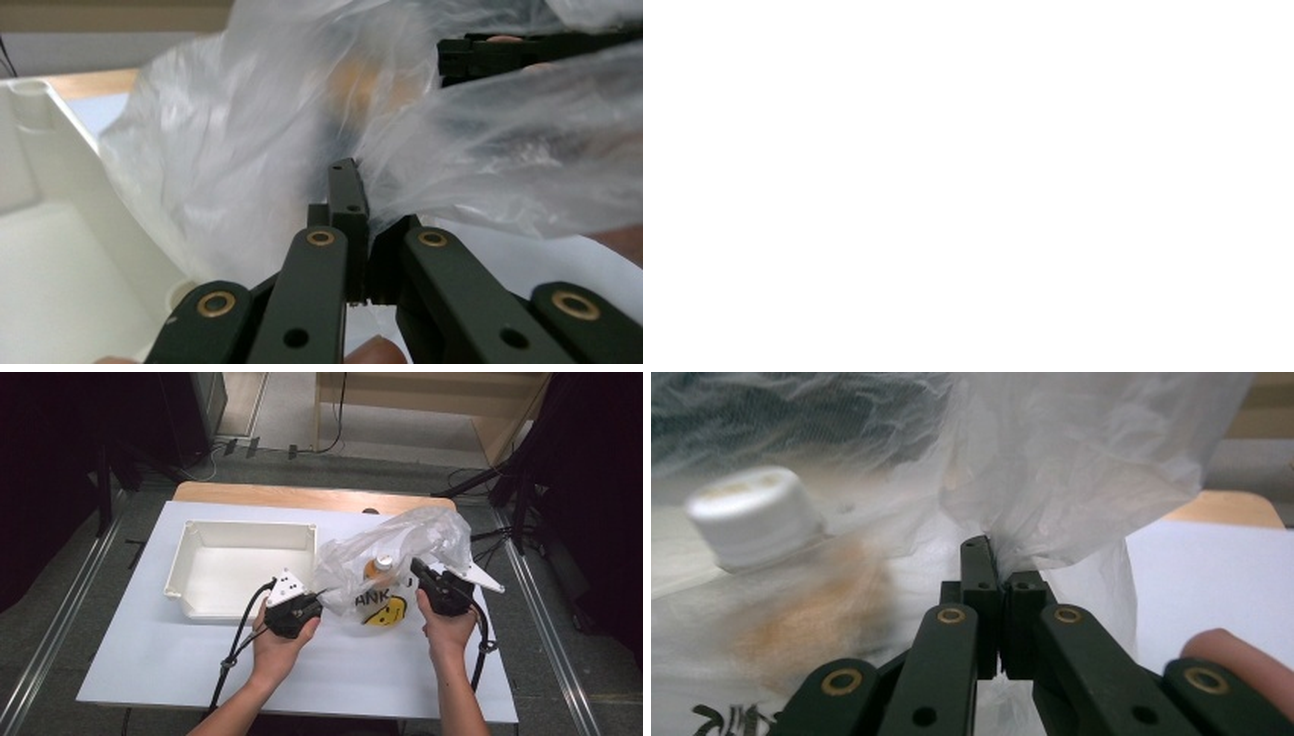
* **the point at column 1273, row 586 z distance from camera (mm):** 240
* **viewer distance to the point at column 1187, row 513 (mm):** 353
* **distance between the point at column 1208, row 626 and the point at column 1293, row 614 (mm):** 55
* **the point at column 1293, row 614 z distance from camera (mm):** 220
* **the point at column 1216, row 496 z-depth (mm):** 371
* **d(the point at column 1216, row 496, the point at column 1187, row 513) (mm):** 54
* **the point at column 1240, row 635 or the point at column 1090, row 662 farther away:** point at column 1240, row 635
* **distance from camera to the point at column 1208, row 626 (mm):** 224
